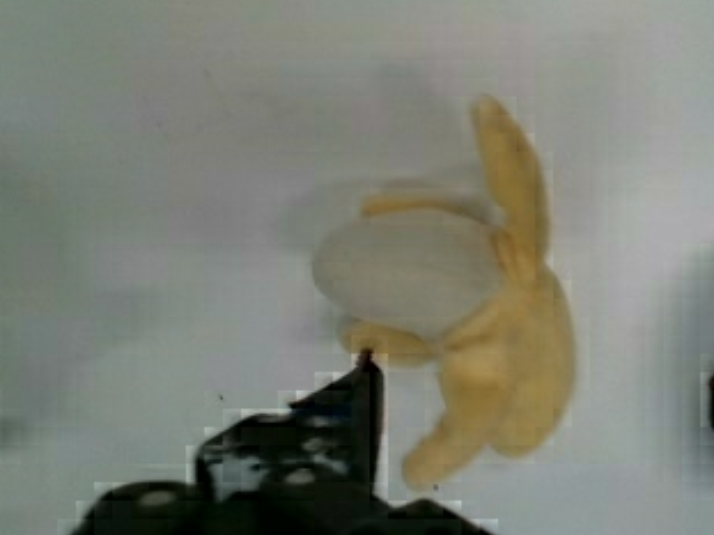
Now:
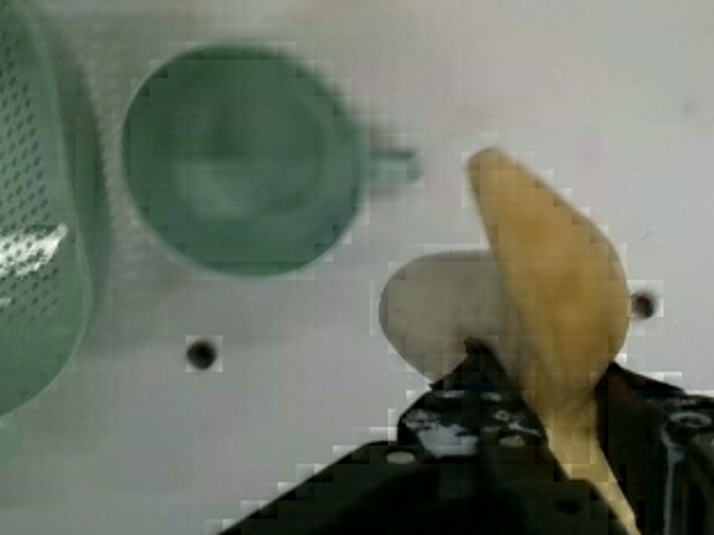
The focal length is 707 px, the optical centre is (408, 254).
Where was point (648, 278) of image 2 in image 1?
out of view
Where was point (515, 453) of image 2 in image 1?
on the gripper
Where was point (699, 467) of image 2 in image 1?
on the gripper
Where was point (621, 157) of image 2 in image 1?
out of view
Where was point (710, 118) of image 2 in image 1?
out of view
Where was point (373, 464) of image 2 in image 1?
on the gripper
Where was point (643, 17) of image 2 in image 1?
out of view
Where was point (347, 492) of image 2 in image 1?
on the gripper
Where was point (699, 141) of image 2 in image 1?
out of view
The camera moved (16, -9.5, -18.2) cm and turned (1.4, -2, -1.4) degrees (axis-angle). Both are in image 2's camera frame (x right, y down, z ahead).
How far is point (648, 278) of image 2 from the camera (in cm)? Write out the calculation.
Same point in image 1: out of view, so can't triangulate
Depth by eye ~ 40.7 cm
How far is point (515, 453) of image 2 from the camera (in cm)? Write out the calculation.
Same point in image 1: it moves with the camera, so can't triangulate
Depth by eye ~ 10.9 cm
